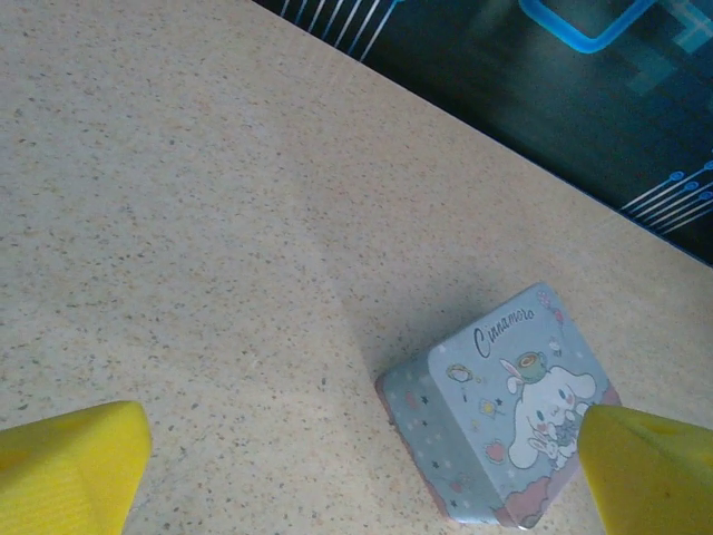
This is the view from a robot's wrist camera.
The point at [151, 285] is 0.00 m above the work surface.
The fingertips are 0.22 m off the work surface.
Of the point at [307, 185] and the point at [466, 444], the point at [466, 444] is higher.
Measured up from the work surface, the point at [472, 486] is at 0.05 m.
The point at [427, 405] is 0.05 m above the work surface.
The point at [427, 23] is 0.07 m above the work surface.
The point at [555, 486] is 0.08 m above the work surface.
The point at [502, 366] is 0.08 m above the work surface.
